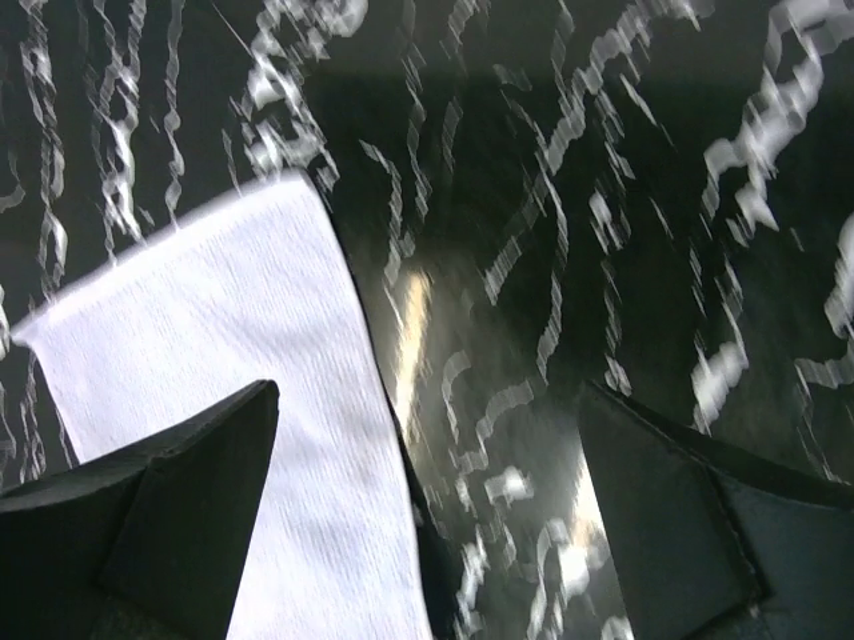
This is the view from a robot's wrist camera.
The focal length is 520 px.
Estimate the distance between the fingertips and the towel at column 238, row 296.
0.172 m
